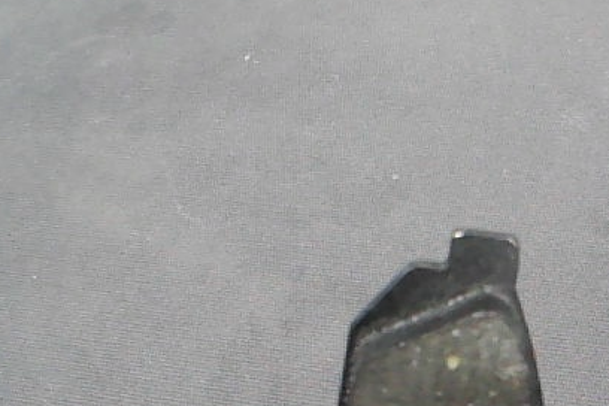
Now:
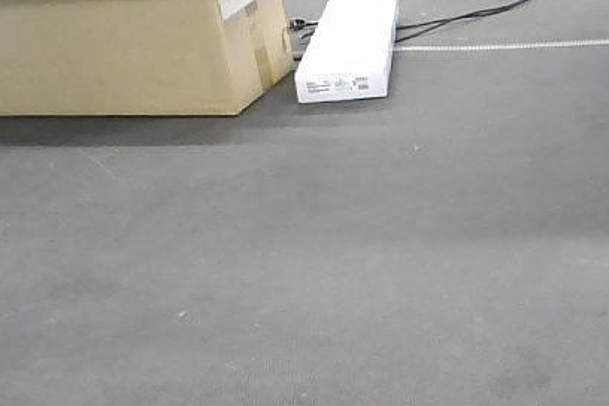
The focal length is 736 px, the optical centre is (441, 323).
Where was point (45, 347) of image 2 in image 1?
[100, 98]
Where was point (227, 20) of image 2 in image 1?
out of view
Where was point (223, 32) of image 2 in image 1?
out of view
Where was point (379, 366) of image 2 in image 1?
[484, 140]
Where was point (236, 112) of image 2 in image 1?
out of view
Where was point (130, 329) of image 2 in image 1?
[191, 76]
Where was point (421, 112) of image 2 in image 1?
out of view
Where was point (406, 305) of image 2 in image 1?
[517, 51]
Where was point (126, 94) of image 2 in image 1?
out of view
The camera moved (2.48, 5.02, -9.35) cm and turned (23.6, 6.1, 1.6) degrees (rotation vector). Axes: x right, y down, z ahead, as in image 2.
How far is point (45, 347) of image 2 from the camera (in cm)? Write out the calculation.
Same point in image 1: (100, 98)
Lens distortion: small
Corrected for the turn = (100, 98) rotated by (-23.6, -6.1, -1.6) degrees = (12, 416)
Disparity in y = 416 − 347 = 69 px
Pixels from centre = 416 − 323 = 93 px
Depth = (focal length × move down − pixels from centre × move ahead) / disparity = (736 × 5.02 − 93 × (-9.35)) / 69 = (3694.72 − (-869.55)) / 69 = 4564.27 / 69 = 66.1 cm
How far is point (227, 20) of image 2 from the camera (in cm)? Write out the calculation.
Same point in image 1: out of view, so can't triangulate
Depth by eye ≈ 108.2 cm
